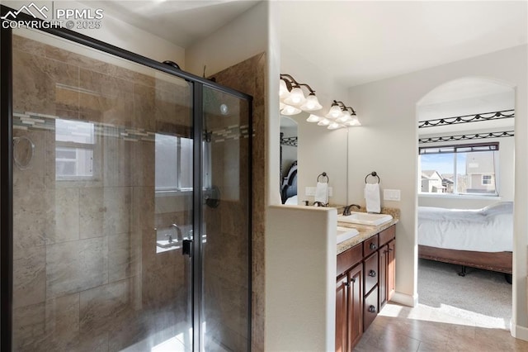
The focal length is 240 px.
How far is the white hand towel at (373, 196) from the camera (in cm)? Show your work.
Endpoints: (372, 183), (372, 212)
Physical size: about 35.3 cm
Apparent size = 212 - 183 = 29 px
Distance from the camera = focal length * physical size / apparent size = 240 * 35.3 / 29 = 292.1 cm
